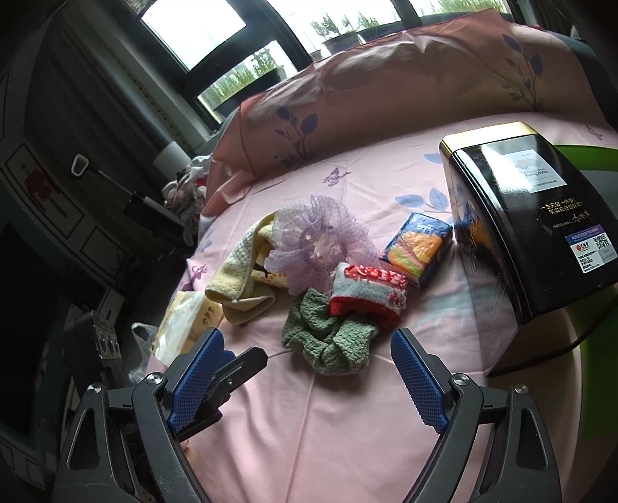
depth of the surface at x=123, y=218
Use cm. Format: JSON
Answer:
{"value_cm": 153.9}
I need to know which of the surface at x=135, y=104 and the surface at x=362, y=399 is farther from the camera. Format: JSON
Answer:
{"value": "surface at x=135, y=104"}
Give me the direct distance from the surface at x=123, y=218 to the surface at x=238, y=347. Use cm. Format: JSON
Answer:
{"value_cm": 198.1}
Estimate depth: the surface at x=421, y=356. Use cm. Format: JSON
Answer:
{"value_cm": 8.4}
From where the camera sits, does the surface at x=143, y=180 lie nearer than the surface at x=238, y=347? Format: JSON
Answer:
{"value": false}
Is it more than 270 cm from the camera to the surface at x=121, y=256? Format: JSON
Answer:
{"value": false}
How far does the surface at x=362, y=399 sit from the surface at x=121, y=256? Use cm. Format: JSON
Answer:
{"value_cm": 245.0}
